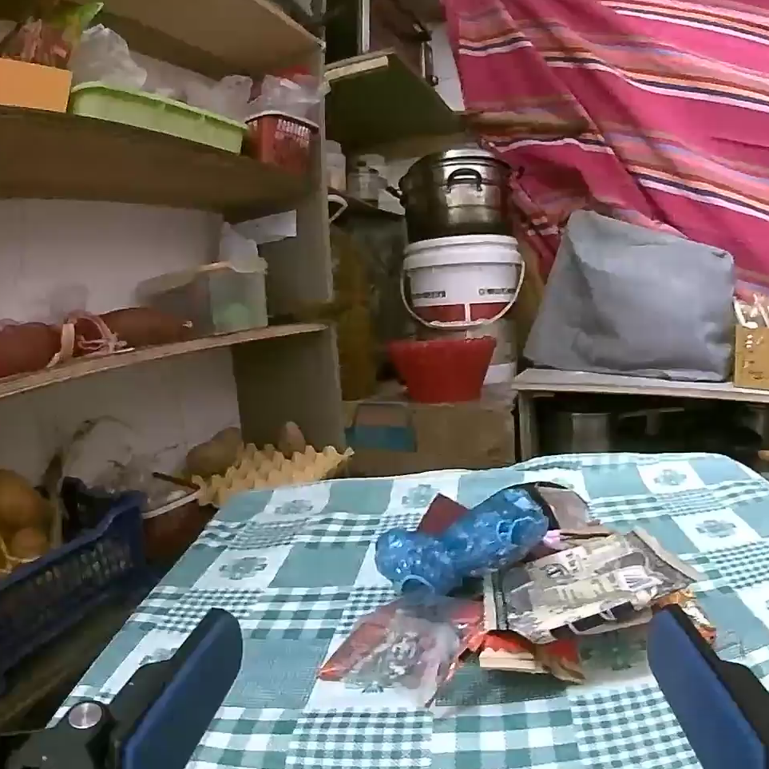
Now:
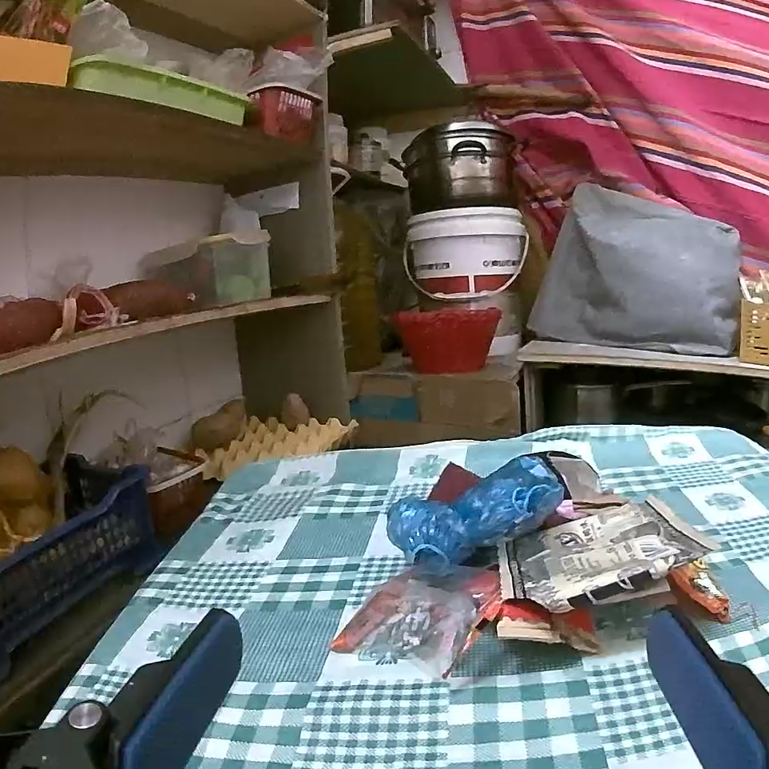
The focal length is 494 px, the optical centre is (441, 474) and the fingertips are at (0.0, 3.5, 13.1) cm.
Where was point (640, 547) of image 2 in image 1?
[624, 578]
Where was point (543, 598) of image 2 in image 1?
[525, 629]
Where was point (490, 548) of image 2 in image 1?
[477, 578]
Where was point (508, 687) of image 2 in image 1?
[491, 716]
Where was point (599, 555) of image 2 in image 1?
[583, 586]
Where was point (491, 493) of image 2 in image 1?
[475, 525]
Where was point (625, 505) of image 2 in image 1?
[611, 536]
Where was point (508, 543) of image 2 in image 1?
[494, 574]
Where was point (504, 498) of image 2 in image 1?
[487, 530]
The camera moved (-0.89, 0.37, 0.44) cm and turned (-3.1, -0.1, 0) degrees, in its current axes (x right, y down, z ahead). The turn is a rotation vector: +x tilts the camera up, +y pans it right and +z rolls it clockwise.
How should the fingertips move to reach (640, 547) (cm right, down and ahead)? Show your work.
Match in image 1: (624, 578)
Lens distortion: too large to triangulate
Estimated depth: about 28.1 cm
Right of the camera: about 12.1 cm
Down from the camera: about 4.4 cm
From the fingertips = (right, down, depth) - fingertips = (12.1, 4.4, 28.1) - (0.0, 3.5, 13.1) = (12.1, 0.9, 15.0) cm
Between the fingers? no
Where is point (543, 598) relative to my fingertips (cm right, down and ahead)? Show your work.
Match in image 1: (525, 629)
Lens distortion: small
Corrected for the turn = (525, 629) rotated by (3.1, 0.1, 0) degrees = (525, 600)
Disparity in x = 525 - 543 = -18 px
Pixels from centre = 525 - 441 = 84 px
Depth = (focal length * move right - pixels from centre * move ahead) / disparity = (494 * (-0.89) - 84 * 0.44) / (-18) = (-439.66 - 36.96) / (-18) = -476.62 / (-18) = 26.5 cm
Right of the camera: about 5.7 cm
Down from the camera: about 6.9 cm
From the fingertips = (right, down, depth) - fingertips = (5.7, 6.9, 26.5) - (0.0, 3.5, 13.1) = (5.7, 3.4, 13.4) cm
Between the fingers? no
